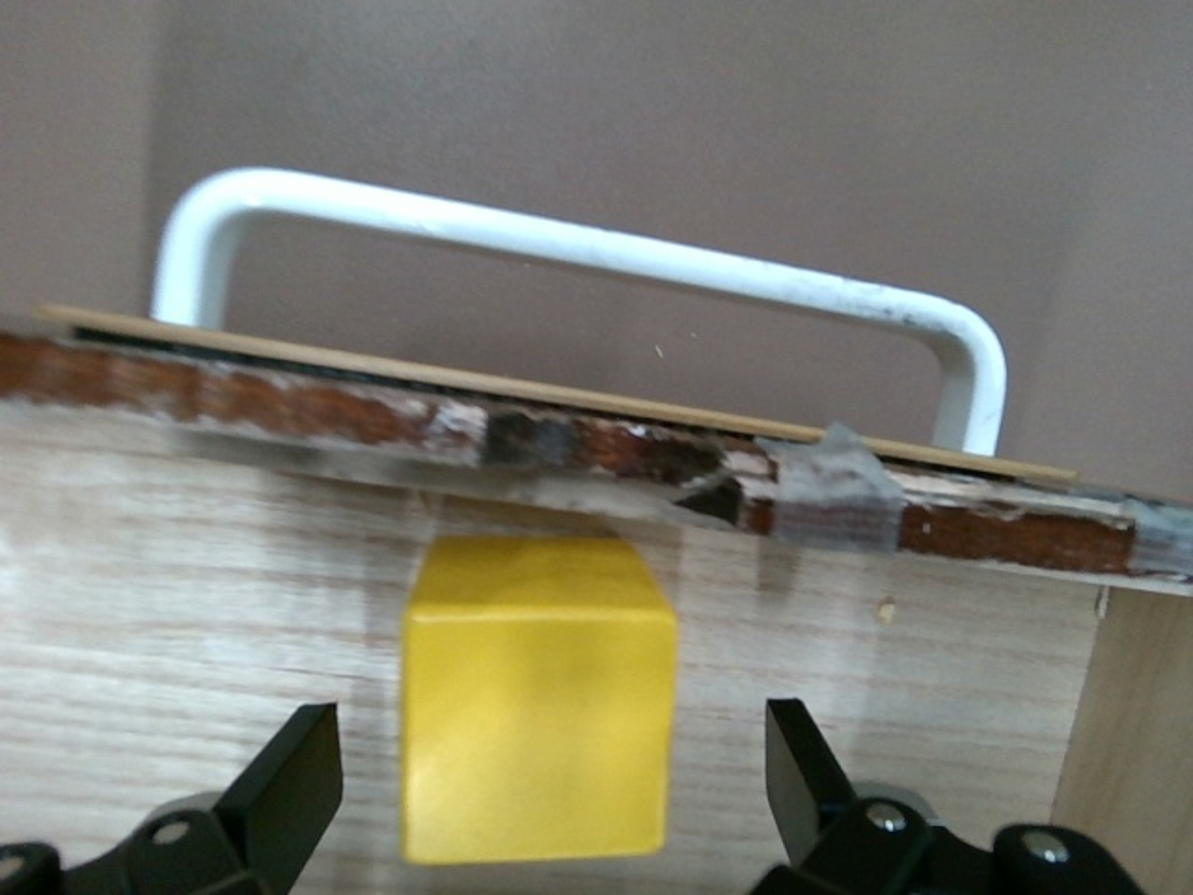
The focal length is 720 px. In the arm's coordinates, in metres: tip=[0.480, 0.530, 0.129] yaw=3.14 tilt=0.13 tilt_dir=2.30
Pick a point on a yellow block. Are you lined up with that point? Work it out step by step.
Yellow block: at (541, 647)
Going straight down, the gripper lands at: (553, 713)
Error right in the image ≈ -0.002 m
Error up in the image ≈ 0.036 m
Image right, in the arm's axes = (cos(yaw), sin(yaw)) = (cos(3.14), sin(3.14)) = (-1.000, 0.002)
Image up, in the arm's axes = (-sin(yaw), cos(yaw)) = (-0.002, -1.000)
Move = error right × image right + error up × image up = -0.002 × (-1.000, 0.002) + 0.036 × (-0.002, -1.000) = (0.002, -0.036) m
Target = tip + move = (0.480, 0.530) + (0.002, -0.036) = (0.482, 0.494) m
Length of the move = √(0.002² + (-0.036)²) = 0.036 m
Lined up (within 0.02 m)? 0.036 ≥ 0.02, so no
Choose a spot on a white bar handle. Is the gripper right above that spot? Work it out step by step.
White bar handle: at (209, 219)
Going straight down, the gripper lands at: (553, 713)
Error right in the image ≈ -0.058 m
Error up in the image ≈ 0.107 m
Image right, in the arm's axes = (cos(yaw), sin(yaw)) = (cos(3.14), sin(3.14)) = (-1.000, 0.002)
Image up, in the arm's axes = (-sin(yaw), cos(yaw)) = (-0.002, -1.000)
Move = error right × image right + error up × image up = -0.058 × (-1.000, 0.002) + 0.107 × (-0.002, -1.000) = (0.058, -0.107) m
Target = tip + move = (0.480, 0.530) + (0.058, -0.107) = (0.538, 0.423) m
Length of the move = √(0.058² + (-0.107)²) = 0.122 m
Lined up (within 0.02 m)? 0.122 ≥ 0.02, so no
